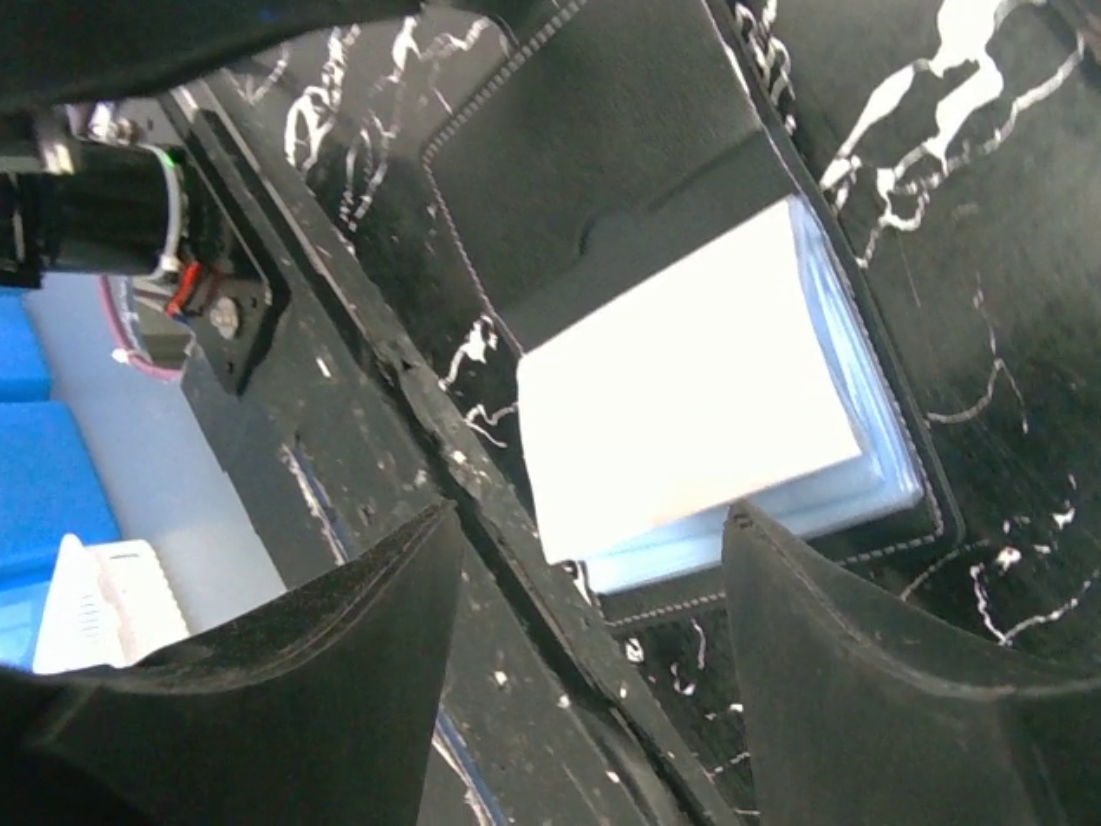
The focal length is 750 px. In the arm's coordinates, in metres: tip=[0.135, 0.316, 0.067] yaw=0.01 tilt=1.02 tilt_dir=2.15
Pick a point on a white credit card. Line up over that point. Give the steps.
White credit card: at (682, 405)
Going straight down, the gripper lands at: (686, 490)
Error right in the picture ~ -0.001 m
Error up in the picture ~ 0.020 m
Picture right, in the arm's axes = (cos(yaw), sin(yaw)) = (cos(0.01), sin(0.01)) = (1.000, 0.010)
Picture up, in the arm's axes = (-sin(yaw), cos(yaw)) = (-0.010, 1.000)
Move = error right * picture right + error up * picture up = -0.001 * (1.000, 0.010) + 0.020 * (-0.010, 1.000) = (-0.001, 0.020) m
Goal = tip + move = (0.135, 0.316) + (-0.001, 0.020) = (0.134, 0.336) m
Distance to move = sqrt((-0.001)**2 + 0.020**2) = 0.02002 m
Lined up to begin with (within 0.02 m)? 0.02002 >= 0.02, so no
